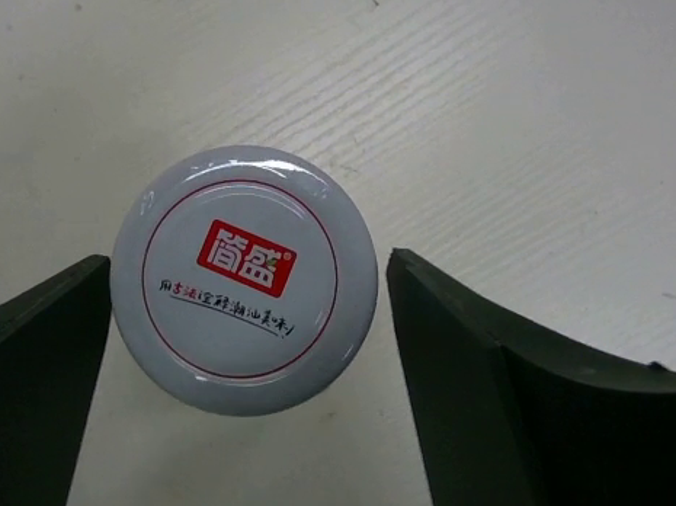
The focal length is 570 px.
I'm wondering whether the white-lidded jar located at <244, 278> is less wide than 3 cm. no
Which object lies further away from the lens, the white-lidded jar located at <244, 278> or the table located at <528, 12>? the table
